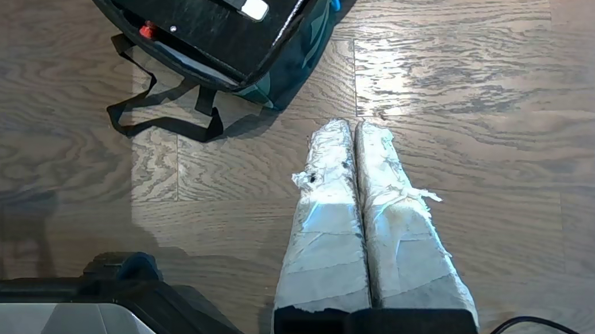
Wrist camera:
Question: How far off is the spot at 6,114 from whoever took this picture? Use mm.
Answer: 678 millimeters

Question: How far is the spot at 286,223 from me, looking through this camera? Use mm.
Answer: 614 millimeters

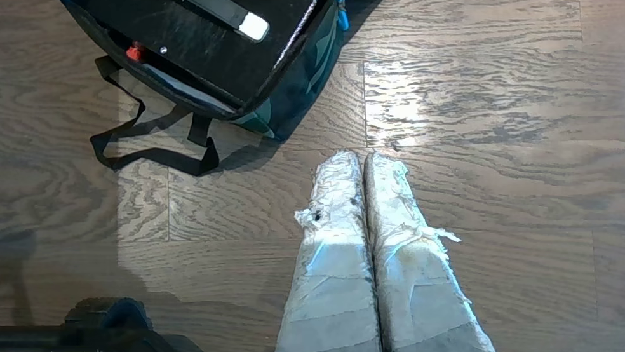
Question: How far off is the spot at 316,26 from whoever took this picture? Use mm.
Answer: 471 millimeters

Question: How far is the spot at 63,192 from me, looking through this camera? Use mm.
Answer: 648 millimeters

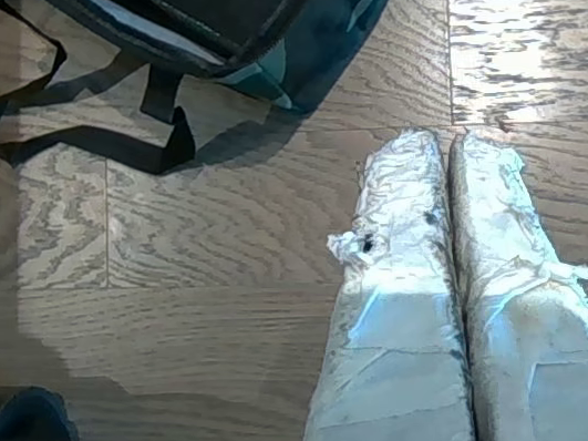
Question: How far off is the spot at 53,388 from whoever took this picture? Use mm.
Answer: 655 millimeters

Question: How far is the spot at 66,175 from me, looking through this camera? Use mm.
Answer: 657 millimeters

